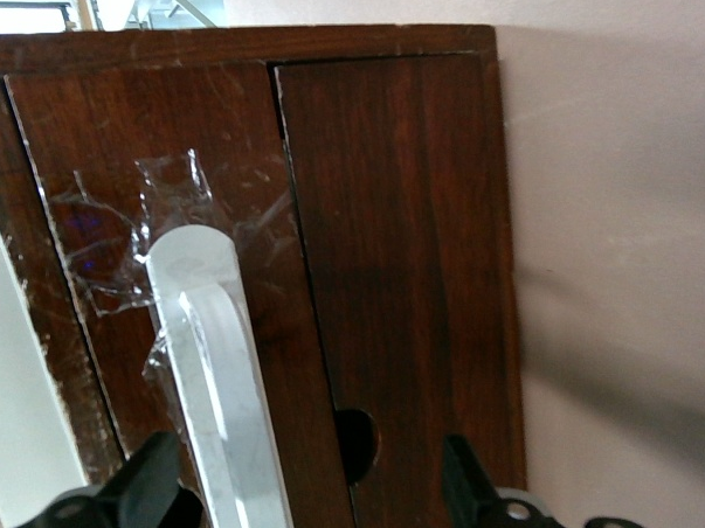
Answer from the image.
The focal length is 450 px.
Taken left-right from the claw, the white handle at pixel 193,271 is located four centimetres to the left.
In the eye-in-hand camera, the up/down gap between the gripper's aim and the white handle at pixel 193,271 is five centimetres up.
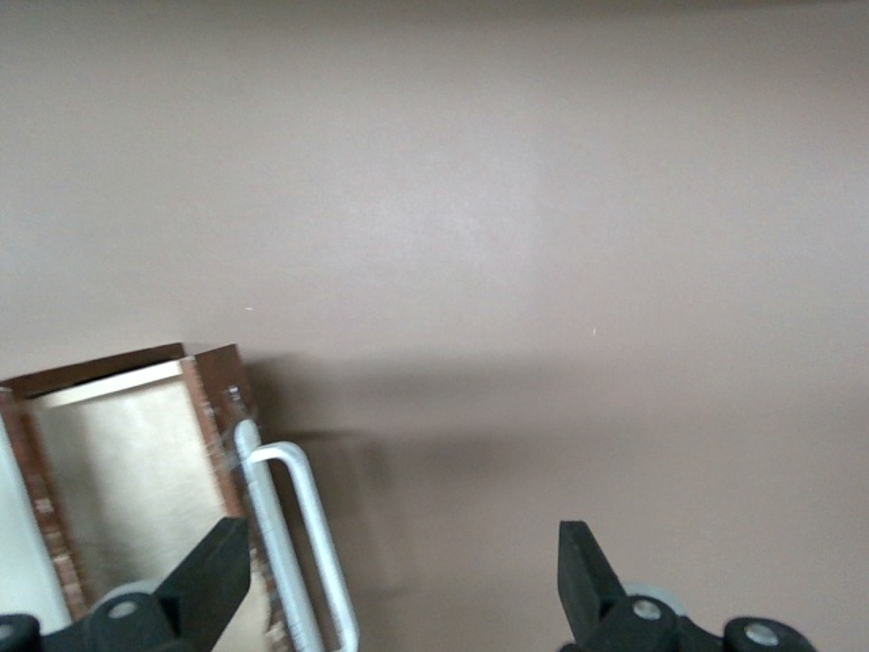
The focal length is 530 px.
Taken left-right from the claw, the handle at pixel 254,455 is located eleven centimetres to the left.
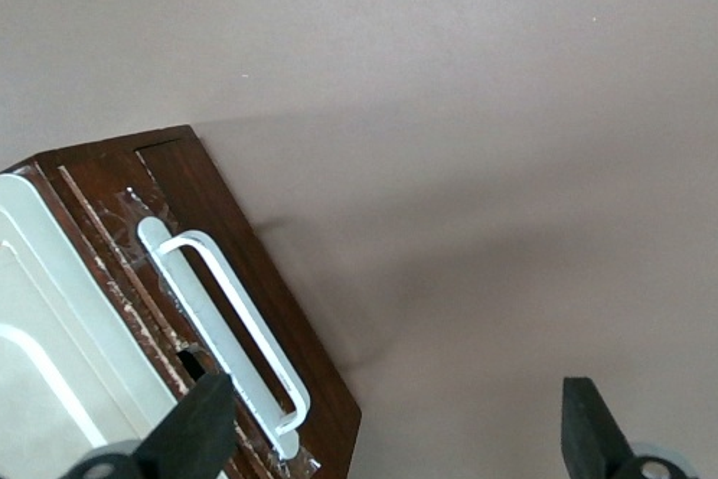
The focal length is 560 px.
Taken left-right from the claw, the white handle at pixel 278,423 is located eleven centimetres to the left.
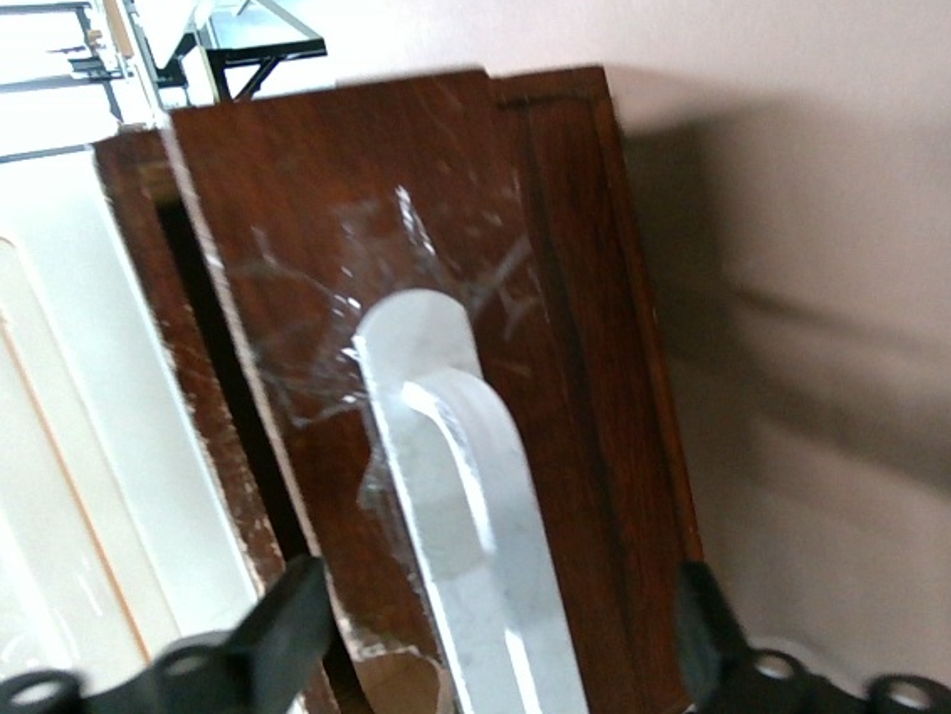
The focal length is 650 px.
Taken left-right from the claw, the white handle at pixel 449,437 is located one centimetre to the left.
